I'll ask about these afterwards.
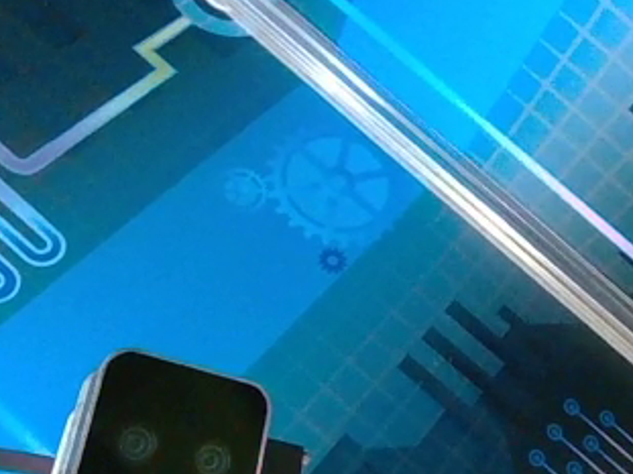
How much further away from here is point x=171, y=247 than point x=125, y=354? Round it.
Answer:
It's 0.63 m farther away.
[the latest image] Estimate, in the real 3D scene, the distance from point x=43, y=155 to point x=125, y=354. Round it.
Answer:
About 0.70 m apart.
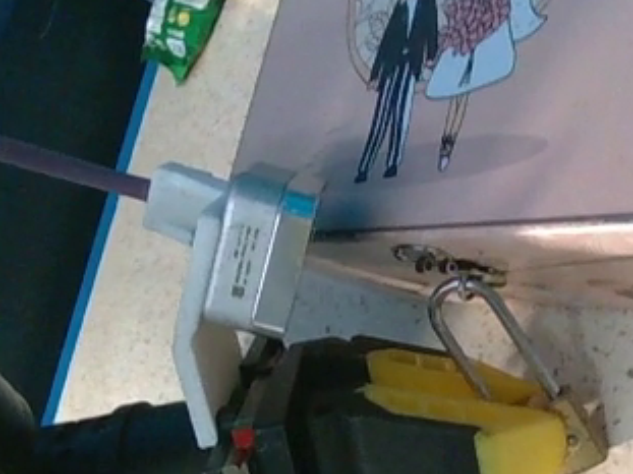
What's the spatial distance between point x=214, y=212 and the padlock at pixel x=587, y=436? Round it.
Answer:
Just about 0.13 m.
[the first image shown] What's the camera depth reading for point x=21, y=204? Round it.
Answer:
About 0.81 m.
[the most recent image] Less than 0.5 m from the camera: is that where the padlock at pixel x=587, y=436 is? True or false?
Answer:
True
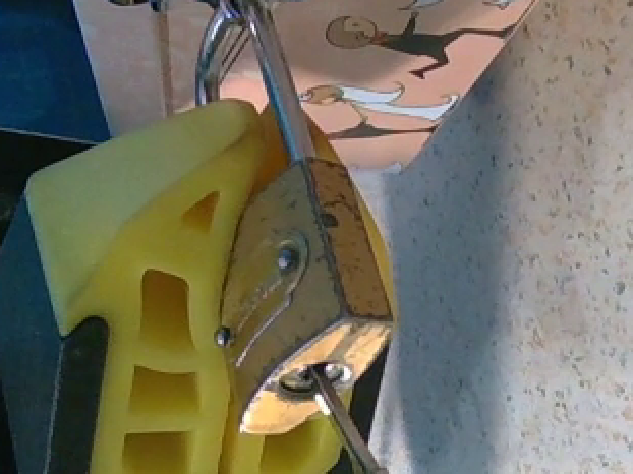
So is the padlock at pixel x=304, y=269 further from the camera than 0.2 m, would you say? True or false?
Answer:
False
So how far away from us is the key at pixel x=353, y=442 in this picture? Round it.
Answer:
The camera is 0.10 m from the key at pixel x=353, y=442.
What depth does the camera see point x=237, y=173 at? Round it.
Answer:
It's about 0.11 m away.
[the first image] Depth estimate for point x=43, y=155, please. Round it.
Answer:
Point x=43, y=155 sits about 0.84 m away.
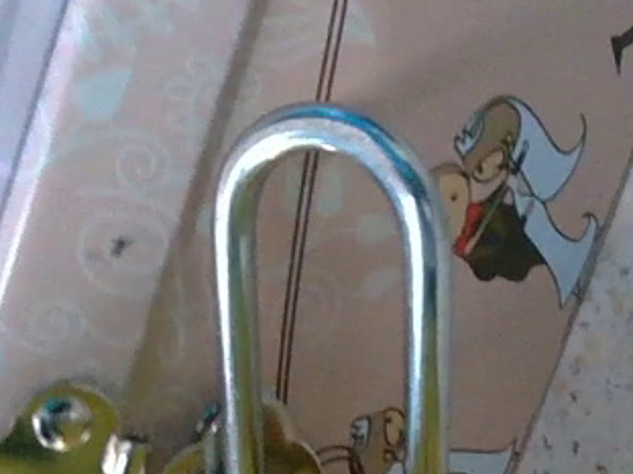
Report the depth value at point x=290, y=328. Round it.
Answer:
Depth: 0.09 m.
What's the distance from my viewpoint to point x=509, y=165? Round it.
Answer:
0.10 m from the camera.
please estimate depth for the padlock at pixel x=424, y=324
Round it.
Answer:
0.07 m.
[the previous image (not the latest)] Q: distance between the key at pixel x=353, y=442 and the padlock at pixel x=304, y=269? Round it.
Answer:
Just about 0.02 m.
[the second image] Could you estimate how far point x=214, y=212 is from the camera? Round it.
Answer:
Somewhere near 0.21 m.
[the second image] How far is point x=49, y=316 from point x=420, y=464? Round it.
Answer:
Around 0.62 m, point to point.
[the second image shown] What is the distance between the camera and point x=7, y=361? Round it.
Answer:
Looks like 0.75 m.
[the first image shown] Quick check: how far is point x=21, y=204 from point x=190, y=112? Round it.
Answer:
Just about 0.20 m.
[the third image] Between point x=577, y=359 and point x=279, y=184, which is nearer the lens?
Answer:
The nearer one is point x=279, y=184.
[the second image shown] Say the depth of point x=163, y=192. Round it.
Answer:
Around 0.24 m.
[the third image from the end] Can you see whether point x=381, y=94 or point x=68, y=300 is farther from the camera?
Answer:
Point x=68, y=300 is the more distant one.
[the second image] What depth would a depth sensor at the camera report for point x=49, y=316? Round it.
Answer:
Around 0.77 m.
